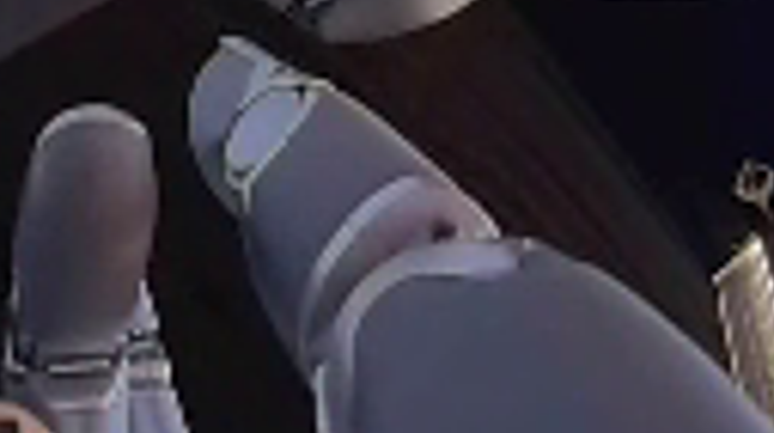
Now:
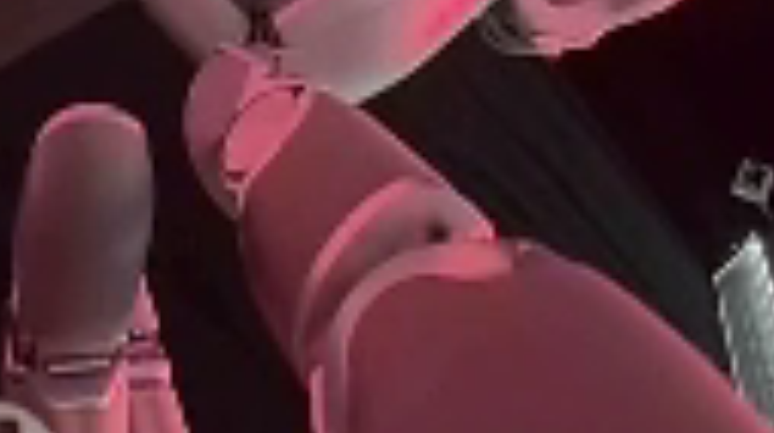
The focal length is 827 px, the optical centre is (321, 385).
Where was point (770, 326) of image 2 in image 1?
[770, 326]
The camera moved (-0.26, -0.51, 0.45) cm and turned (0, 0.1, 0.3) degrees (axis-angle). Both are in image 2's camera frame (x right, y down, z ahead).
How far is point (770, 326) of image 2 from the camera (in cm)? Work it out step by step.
In image 1: (770, 326)
Lens distortion: too large to triangulate
Depth ≈ 238.6 cm
